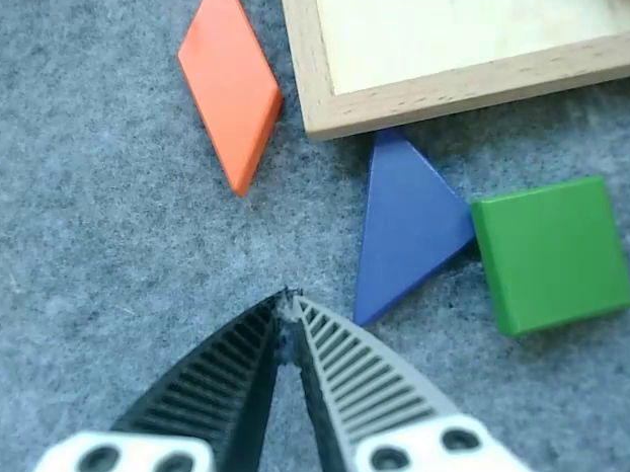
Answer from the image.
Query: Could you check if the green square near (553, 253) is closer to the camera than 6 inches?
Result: Yes.
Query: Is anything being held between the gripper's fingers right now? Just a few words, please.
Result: No, nothing is held
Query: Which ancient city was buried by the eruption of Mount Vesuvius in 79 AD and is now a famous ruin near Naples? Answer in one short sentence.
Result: The city was Pompeii.
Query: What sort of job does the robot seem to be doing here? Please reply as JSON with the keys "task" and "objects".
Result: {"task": "apparently sorting shape blocks or placing them in a wooden tray", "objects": ["orange parallelogram", "blue triangle", "green square", "wooden tray"]}
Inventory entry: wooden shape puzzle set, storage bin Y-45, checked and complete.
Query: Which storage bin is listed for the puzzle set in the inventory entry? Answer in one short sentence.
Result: The puzzle set is listed in storage bin Y-45.
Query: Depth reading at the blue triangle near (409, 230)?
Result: 4.9 inches.
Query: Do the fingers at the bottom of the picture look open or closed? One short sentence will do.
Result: The gripper looks closed, with its fingertips together.
